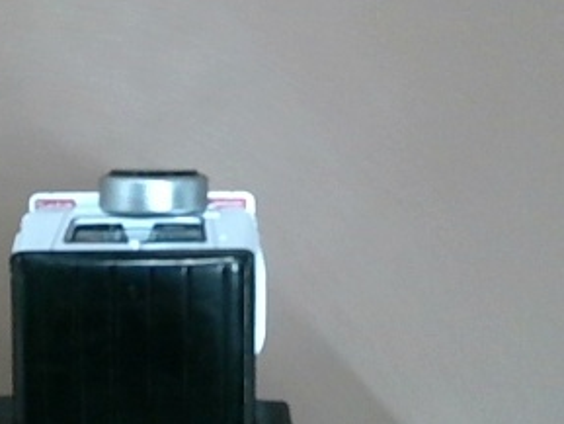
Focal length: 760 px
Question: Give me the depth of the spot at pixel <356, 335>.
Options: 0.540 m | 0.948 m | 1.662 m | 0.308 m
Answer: 0.308 m

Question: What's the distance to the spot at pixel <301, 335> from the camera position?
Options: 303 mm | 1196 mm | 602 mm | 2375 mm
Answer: 303 mm

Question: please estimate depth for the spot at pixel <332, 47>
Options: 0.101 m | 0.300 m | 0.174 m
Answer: 0.300 m

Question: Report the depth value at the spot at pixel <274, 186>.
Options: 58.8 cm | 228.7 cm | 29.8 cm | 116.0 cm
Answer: 29.8 cm

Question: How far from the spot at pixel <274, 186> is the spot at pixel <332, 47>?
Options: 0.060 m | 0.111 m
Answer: 0.060 m

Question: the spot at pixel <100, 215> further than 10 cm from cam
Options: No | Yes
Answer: Yes

